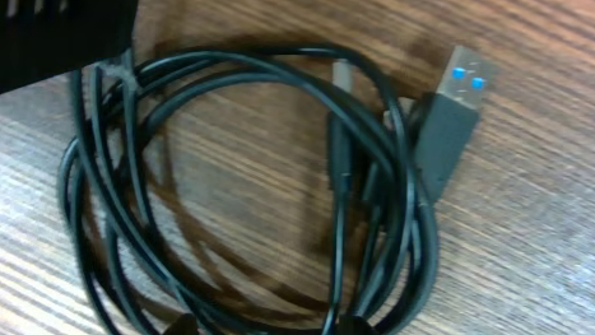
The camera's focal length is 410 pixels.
What is the depth value of point (x=483, y=150)?
1: 12 centimetres 2: 8 centimetres
-> 1: 12 centimetres
Depth estimate for point (x=268, y=159), please.
1: 12 centimetres 2: 26 centimetres 3: 57 centimetres
-> 1: 12 centimetres
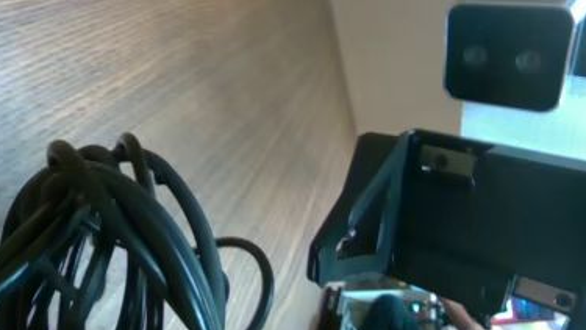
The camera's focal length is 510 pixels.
What is the depth value of point (x=242, y=296)?
1: 69 centimetres 2: 39 centimetres 3: 122 centimetres 4: 218 centimetres
-> 2: 39 centimetres
Depth estimate for point (x=213, y=63), please.
1: 150 centimetres 2: 38 centimetres 3: 76 centimetres
-> 2: 38 centimetres
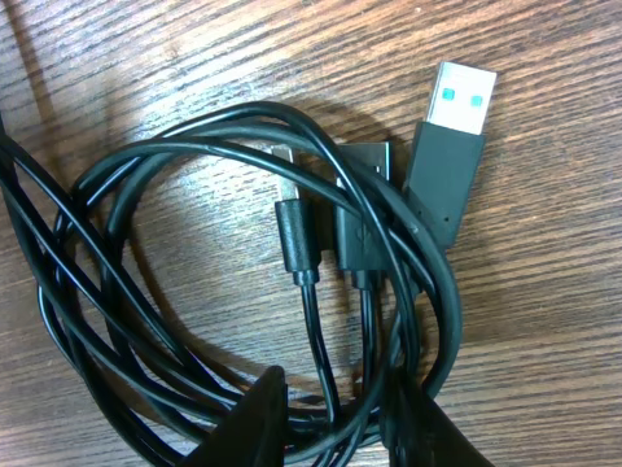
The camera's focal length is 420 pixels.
What is the depth value of point (x=342, y=262)?
1: 54 centimetres 2: 9 centimetres 3: 30 centimetres 4: 17 centimetres
-> 2: 9 centimetres
Depth estimate for point (x=87, y=235), please.
1: 7 centimetres 2: 32 centimetres 3: 11 centimetres 4: 19 centimetres
-> 3: 11 centimetres
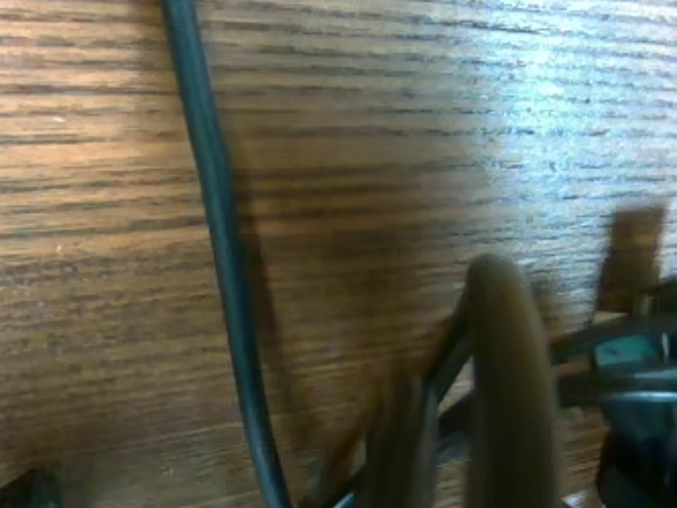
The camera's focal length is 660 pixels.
What is the depth value of point (x=476, y=118)?
1: 18 centimetres 2: 11 centimetres 3: 54 centimetres 4: 31 centimetres
-> 2: 11 centimetres
Depth estimate for point (x=269, y=15), please.
1: 9 centimetres 2: 5 centimetres
-> 1: 9 centimetres
